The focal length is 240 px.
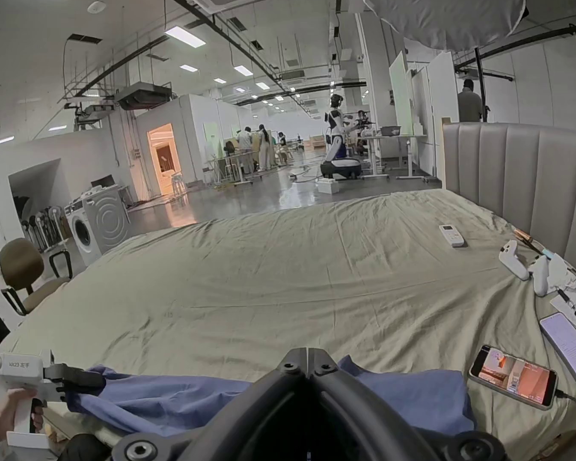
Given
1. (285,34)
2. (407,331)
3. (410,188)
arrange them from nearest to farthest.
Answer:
(407,331) < (410,188) < (285,34)

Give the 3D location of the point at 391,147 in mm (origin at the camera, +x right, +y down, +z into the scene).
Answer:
(2314, -1938, 5009)

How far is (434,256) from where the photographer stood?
557mm

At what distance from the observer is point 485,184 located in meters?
0.72

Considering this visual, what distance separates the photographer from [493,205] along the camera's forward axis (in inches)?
27.05

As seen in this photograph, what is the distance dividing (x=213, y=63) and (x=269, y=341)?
8609 mm

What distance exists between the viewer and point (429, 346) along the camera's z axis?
31.7cm

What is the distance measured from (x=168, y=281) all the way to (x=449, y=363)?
2.498ft

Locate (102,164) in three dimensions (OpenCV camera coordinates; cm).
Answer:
(-609.2, -224.2, 635.7)

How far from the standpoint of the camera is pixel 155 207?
19.143 ft

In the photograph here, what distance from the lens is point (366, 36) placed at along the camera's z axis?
15.091 ft

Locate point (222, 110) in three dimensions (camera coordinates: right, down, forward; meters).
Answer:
(-2.205, -3.969, 7.277)

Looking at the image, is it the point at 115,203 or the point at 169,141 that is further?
the point at 169,141

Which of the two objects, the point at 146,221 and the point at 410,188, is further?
the point at 146,221

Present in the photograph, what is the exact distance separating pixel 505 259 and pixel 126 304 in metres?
1.07

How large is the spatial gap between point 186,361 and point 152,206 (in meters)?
6.81

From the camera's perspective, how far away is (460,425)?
15.1 centimetres

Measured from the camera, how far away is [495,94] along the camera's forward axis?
5.18 m

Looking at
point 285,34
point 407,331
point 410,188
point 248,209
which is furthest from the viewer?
point 285,34

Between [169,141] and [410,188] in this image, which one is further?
[169,141]

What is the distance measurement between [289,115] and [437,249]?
24.723 feet

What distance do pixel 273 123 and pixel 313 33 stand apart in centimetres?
355.0

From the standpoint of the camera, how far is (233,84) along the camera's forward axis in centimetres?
705.0
